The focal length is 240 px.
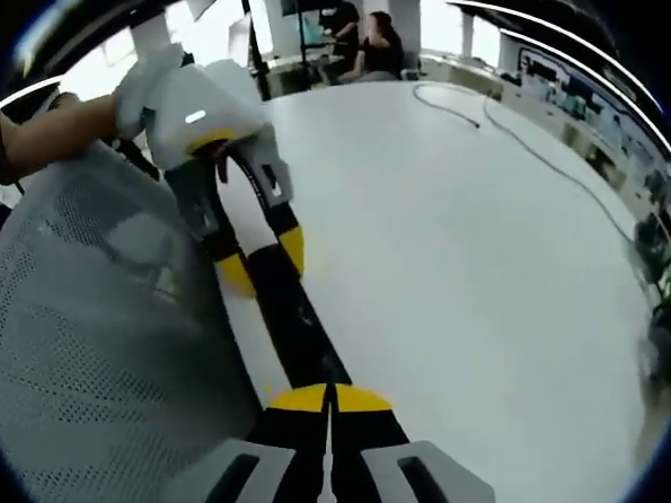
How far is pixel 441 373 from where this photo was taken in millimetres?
156

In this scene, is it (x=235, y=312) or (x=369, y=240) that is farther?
(x=369, y=240)

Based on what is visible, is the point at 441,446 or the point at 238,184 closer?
the point at 441,446

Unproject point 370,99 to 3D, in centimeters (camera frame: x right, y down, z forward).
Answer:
(10.0, -42.2, 56.0)

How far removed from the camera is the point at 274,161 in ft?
0.545

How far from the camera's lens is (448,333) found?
0.176 metres

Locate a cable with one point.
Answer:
[529,148]

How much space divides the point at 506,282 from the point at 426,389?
14.1 centimetres

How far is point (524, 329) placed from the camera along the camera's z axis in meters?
0.167

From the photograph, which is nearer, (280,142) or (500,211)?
(500,211)

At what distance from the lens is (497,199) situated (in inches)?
11.12

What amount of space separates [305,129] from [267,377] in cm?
44.1

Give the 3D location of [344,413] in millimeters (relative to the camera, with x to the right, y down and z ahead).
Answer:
(4, 59, 72)

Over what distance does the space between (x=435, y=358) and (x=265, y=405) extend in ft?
0.452

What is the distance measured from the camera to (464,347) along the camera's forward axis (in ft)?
0.546

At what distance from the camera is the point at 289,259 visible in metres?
0.201

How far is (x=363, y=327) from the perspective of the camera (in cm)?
18.5

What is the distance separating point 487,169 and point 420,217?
0.206 metres
